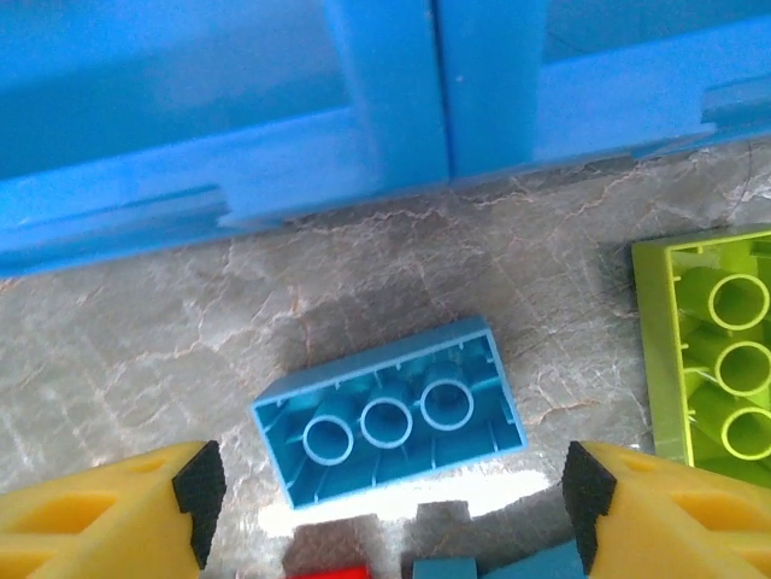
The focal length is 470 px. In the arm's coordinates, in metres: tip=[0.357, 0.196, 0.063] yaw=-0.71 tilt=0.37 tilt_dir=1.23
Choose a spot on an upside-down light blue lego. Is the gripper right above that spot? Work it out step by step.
Upside-down light blue lego: pixel (392, 416)
Spot straight below the gripper: (406, 412)
Gap right in the picture: about -0.005 m
Gap up in the picture: about -0.004 m
Picture right, in the arm's axes = (cos(yaw), sin(yaw)) = (cos(-0.71), sin(-0.71)) = (0.758, -0.652)
Picture up, in the arm's axes = (-sin(yaw), cos(yaw)) = (0.652, 0.758)
Move = gap right * picture right + gap up * picture up = -0.005 * (0.758, -0.652) + (-0.004) * (0.652, 0.758) = (-0.006, 0.000) m
New position = tip + move = (0.357, 0.196) + (-0.006, 0.000) = (0.351, 0.196) m
Length of the move = sqrt((-0.006)^2 + 0.000^2) = 0.006 m
Lined up (within 0.02 m)? 0.006 < 0.02, so yes
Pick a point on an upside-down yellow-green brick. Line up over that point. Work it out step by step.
Upside-down yellow-green brick: pixel (717, 350)
Spot straight below the gripper: (406, 412)
Gap right in the picture: about 0.073 m
Gap up in the picture: about 0.018 m
Picture right, in the arm's axes = (cos(yaw), sin(yaw)) = (cos(-0.71), sin(-0.71)) = (0.758, -0.652)
Picture up, in the arm's axes = (-sin(yaw), cos(yaw)) = (0.652, 0.758)
Move = gap right * picture right + gap up * picture up = 0.073 * (0.758, -0.652) + 0.018 * (0.652, 0.758) = (0.067, -0.034) m
New position = tip + move = (0.357, 0.196) + (0.067, -0.034) = (0.424, 0.162) m
Length of the move = sqrt(0.067^2 + (-0.034)^2) = 0.075 m
Lined up before moving (within 0.02 m)? 0.075 >= 0.02, so no
